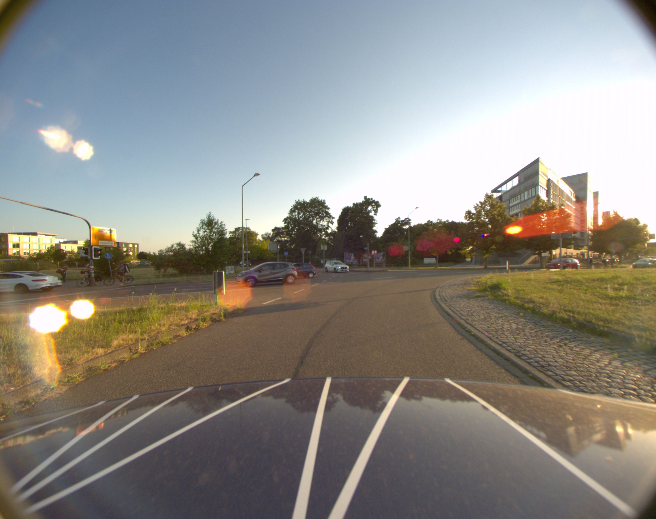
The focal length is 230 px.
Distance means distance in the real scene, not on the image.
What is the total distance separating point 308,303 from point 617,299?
30.6 ft

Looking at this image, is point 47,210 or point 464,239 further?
point 464,239

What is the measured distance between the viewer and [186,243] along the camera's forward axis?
1087 inches

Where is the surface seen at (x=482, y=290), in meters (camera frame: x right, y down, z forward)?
(6.44, 1.20, 9.65)

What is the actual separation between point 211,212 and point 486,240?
42.9m

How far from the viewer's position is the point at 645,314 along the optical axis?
208 inches

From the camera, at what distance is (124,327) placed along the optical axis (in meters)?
5.29

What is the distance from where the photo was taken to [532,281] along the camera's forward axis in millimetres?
11824

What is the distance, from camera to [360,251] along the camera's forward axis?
51698 millimetres

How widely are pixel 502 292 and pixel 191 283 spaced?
21.1 meters

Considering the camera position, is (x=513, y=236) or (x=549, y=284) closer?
(x=549, y=284)

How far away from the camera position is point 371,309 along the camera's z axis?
7.62 meters

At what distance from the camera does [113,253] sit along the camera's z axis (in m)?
24.4

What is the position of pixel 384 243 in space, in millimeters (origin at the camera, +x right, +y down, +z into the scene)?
(15480, -5233, 65078)

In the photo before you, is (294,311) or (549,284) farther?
(549,284)

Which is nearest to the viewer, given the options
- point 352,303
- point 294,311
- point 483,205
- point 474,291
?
point 294,311

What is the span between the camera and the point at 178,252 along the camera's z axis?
28.3 m

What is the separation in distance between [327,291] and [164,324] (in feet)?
25.5

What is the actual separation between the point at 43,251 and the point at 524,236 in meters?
135

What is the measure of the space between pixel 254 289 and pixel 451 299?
1077cm

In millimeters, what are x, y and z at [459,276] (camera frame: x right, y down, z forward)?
(10768, 1226, 19102)

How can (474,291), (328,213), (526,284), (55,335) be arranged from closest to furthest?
(55,335)
(474,291)
(526,284)
(328,213)

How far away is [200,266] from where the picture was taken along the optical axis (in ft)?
96.7
